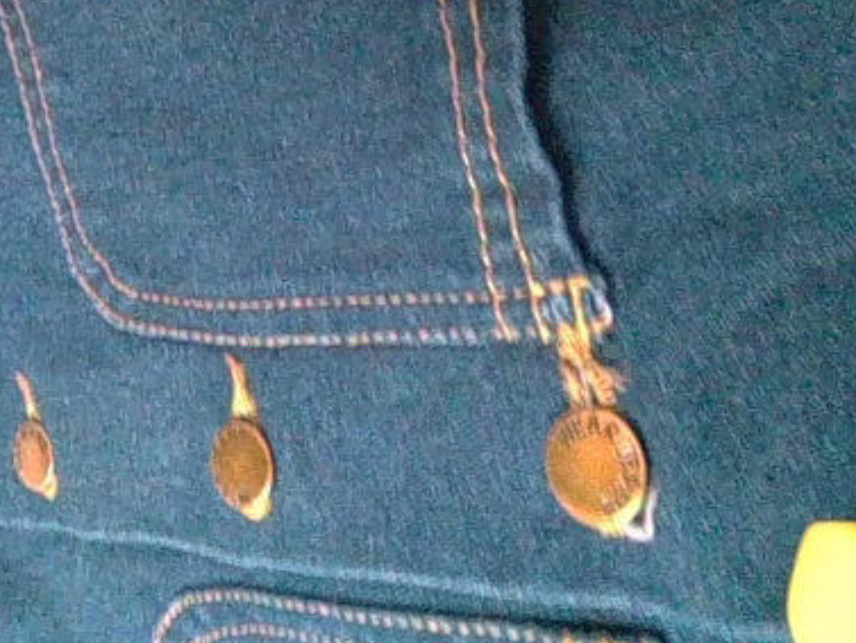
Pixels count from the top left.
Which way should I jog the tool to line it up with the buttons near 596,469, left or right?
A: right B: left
A: right
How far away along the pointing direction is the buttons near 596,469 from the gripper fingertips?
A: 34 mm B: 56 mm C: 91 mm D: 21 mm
A: 34 mm
